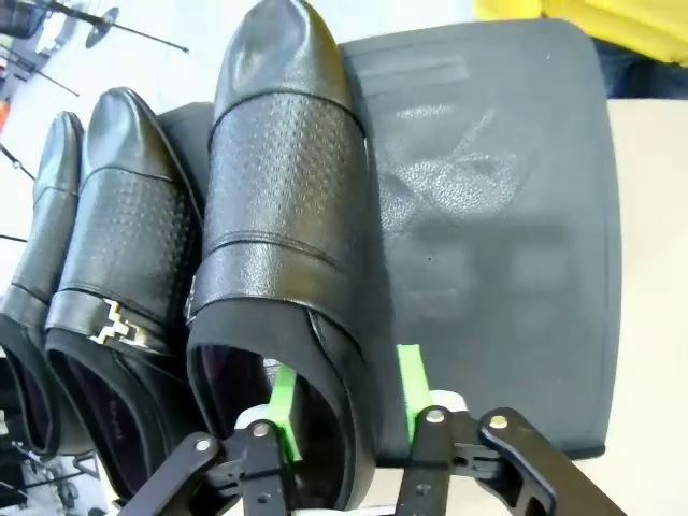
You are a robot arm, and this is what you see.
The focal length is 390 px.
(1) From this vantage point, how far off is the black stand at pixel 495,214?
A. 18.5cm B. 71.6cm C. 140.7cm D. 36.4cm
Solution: A. 18.5cm
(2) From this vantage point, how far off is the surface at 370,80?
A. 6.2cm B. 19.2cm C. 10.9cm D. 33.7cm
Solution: B. 19.2cm
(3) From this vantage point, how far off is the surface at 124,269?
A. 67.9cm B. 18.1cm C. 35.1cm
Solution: B. 18.1cm
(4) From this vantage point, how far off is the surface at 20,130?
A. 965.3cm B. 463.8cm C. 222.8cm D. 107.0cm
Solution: C. 222.8cm
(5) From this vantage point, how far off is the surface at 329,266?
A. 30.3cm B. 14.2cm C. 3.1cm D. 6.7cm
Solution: B. 14.2cm
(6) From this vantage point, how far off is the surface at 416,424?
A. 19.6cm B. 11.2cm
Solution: B. 11.2cm
